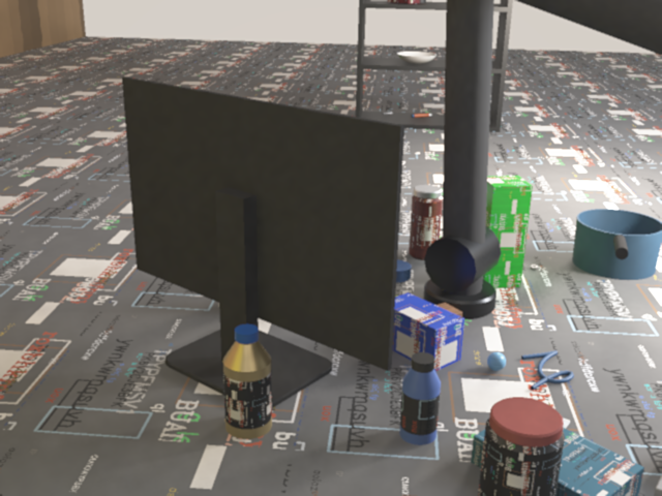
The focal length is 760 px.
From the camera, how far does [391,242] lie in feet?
3.037

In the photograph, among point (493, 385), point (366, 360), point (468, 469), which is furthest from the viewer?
point (493, 385)

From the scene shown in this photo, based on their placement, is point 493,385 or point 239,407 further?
point 493,385

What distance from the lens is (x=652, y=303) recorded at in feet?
4.644

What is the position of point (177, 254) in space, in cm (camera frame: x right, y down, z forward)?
(-24.2, 1.1, 120.4)

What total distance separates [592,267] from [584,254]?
0.095ft

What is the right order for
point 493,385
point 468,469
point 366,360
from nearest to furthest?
point 468,469
point 366,360
point 493,385

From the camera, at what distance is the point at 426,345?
3.805ft

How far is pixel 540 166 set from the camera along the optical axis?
2.335 metres

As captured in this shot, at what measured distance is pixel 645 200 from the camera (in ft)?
6.635

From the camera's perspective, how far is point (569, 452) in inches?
36.02

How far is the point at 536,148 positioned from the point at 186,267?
1685mm

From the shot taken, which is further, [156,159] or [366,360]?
[156,159]

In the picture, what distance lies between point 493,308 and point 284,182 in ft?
1.749

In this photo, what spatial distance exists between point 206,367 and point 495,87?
6.671 ft

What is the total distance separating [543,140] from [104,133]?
5.012 ft

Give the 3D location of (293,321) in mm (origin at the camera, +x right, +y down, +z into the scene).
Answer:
(-53, 104, 1075)

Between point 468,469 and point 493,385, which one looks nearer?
point 468,469

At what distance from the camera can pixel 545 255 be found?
1.633m

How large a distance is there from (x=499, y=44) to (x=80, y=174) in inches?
62.07

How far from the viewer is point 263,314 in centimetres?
111.2

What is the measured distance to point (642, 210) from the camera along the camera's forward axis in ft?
6.384

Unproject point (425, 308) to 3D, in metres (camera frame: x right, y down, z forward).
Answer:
(0.149, 0.095, 1.204)
